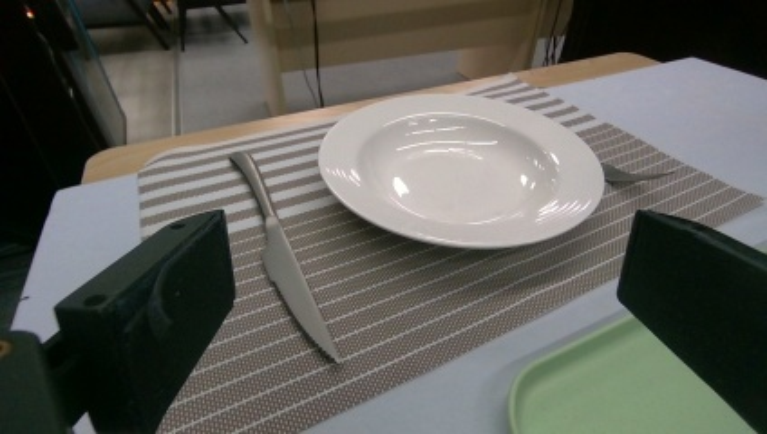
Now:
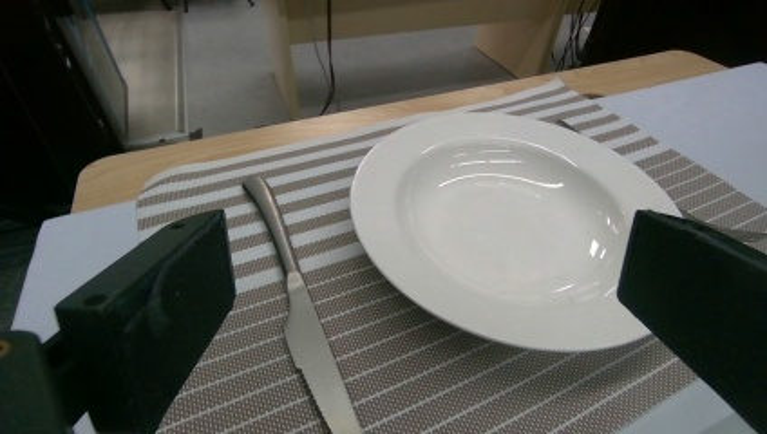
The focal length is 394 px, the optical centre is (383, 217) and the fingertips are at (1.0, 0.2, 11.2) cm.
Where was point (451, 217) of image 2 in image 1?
[407, 174]
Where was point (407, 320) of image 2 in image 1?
[369, 248]
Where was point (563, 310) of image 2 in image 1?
[495, 226]
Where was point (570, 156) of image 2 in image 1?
[507, 123]
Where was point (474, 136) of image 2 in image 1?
[426, 112]
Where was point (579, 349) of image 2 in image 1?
[509, 245]
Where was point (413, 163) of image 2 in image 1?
[373, 133]
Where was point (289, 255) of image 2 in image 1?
[268, 205]
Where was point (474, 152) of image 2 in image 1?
[425, 123]
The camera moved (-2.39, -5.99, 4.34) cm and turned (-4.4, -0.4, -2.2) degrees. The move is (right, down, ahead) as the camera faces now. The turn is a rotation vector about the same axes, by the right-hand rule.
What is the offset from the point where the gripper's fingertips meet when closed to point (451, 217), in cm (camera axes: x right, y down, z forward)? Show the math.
Same point in image 1: (407, 174)
Lens distortion: small
Without the rotation = (407, 174) rotated by (4.4, 0.4, 2.2) degrees = (412, 144)
Shift in y = 144 - 217 = -73 px
Pixels from centre = 144 - 217 = -73 px
Depth = (focal length * move down - pixels from centre * move ahead) / shift = (394 * (-5.99) - (-73) * 4.34) / (-73) = (-2360.06 - (-316.82)) / (-73) = -2043.24 / (-73) = 28.0 cm
Right of the camera = (x - centre x) * depth / focal length = (451 - 383) * 28.0 / 394 = 4.8 cm
Down from the camera = (y - centre y) * depth / focal length = (217 - 217) * 28.0 / 394 = 0.0 cm
From the fingertips = (right, down, depth) - fingertips = (4.8, 0.0, 28.0) - (1.0, 0.2, 11.2) = (3.8, -0.2, 16.8) cm
Would the fingertips close on that exact spot? no
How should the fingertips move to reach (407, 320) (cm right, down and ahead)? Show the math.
Same point in image 1: (369, 248)
Lens distortion: small
Without the rotation = (369, 248) rotated by (4.4, 0.4, 2.2) degrees = (371, 217)
Shift in y = 217 - 320 = -103 px
Pixels from centre = 217 - 217 = 0 px
Depth = (focal length * move down - pixels from centre * move ahead) / shift = (394 * (-5.99) - 0 * 4.34) / (-103) = (-2360.06 - 0) / (-103) = -2360.06 / (-103) = 22.9 cm
Right of the camera = (x - centre x) * depth / focal length = (407 - 383) * 22.9 / 394 = 1.4 cm
Down from the camera = (y - centre y) * depth / focal length = (320 - 217) * 22.9 / 394 = 6.0 cm
From the fingertips = (right, down, depth) - fingertips = (1.4, 6.0, 22.9) - (1.0, 0.2, 11.2) = (0.4, 5.8, 11.7) cm
Would the fingertips close on that exact spot? no
